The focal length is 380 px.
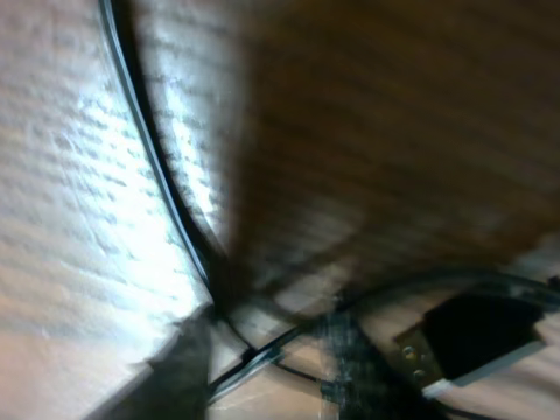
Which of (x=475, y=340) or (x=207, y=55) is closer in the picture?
(x=207, y=55)

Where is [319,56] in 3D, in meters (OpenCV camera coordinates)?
(0.007, -0.026, 0.064)

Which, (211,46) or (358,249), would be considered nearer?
(211,46)

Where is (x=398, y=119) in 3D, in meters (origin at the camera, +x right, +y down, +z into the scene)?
(0.021, -0.016, 0.070)

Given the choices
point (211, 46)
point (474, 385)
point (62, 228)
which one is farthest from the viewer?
point (474, 385)

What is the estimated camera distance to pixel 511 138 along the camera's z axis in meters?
0.071

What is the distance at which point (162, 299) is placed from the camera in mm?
96

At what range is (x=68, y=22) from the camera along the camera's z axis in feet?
0.203

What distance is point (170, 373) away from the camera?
2.52 inches

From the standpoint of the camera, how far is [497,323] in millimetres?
86

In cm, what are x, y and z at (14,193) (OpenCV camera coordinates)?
(-5.9, -0.4, 8.0)

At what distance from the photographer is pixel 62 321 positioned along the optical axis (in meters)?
0.102

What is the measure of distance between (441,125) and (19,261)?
3.98 inches

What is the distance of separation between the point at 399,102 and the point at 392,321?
55mm

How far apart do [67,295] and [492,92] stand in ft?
0.350

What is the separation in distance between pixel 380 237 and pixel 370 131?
25mm

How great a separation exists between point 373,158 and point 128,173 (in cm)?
4.9

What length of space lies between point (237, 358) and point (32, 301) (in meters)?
0.058

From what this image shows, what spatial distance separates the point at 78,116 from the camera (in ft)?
0.231

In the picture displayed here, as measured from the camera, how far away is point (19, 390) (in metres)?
0.122

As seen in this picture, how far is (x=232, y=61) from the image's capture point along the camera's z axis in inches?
2.55

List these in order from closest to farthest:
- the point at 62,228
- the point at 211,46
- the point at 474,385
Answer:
1. the point at 211,46
2. the point at 62,228
3. the point at 474,385

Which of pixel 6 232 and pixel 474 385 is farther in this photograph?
pixel 474 385
